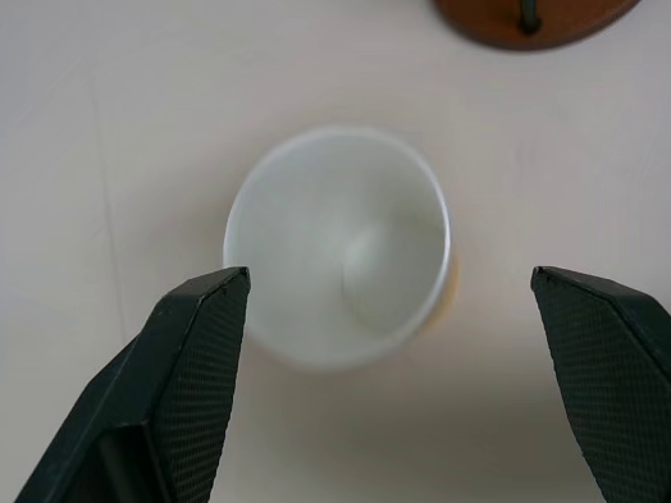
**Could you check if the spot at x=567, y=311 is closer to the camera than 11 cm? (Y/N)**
Y

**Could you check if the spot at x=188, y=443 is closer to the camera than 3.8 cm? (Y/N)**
N

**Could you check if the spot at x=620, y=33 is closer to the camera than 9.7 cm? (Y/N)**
N

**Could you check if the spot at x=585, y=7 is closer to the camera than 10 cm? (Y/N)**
N

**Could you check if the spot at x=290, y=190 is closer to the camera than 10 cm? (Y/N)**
N

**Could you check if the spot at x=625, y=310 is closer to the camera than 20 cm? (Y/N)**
Y

